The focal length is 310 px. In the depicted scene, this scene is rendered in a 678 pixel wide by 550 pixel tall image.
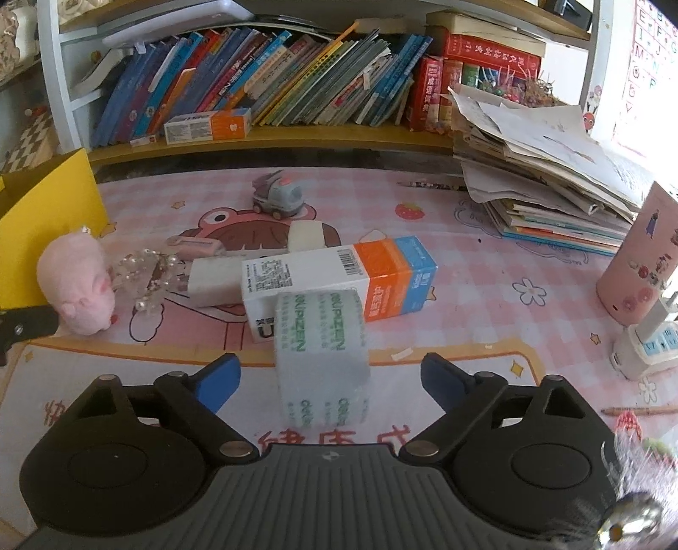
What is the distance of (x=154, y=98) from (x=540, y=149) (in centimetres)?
60.9

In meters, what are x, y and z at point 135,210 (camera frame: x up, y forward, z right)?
(0.101, 0.384, -0.274)

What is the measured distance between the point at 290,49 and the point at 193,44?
16.7cm

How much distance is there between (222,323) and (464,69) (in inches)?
23.62

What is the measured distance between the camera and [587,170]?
0.279m

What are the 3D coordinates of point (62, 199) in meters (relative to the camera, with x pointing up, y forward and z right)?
(0.097, 0.266, -0.314)

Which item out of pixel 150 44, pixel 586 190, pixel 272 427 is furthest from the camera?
pixel 150 44

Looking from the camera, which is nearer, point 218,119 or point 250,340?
point 250,340

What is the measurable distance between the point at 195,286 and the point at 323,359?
151mm

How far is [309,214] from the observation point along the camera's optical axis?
0.371 meters

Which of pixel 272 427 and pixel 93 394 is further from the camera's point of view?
pixel 272 427

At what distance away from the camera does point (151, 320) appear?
0.251 metres

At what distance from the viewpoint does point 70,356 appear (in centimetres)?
21.4

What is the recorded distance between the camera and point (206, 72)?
425 mm

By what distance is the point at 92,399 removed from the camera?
66 mm

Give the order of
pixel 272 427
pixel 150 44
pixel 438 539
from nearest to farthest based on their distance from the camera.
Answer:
pixel 438 539
pixel 272 427
pixel 150 44

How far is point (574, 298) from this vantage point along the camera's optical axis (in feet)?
0.922

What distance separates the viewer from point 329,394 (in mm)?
147

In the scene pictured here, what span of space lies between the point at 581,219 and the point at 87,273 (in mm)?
543

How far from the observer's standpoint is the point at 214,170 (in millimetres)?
462

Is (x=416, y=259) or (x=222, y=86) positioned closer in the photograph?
(x=416, y=259)

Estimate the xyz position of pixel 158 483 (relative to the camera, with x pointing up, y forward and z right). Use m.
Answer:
(-0.036, 0.042, -0.030)

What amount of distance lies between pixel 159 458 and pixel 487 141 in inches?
15.05
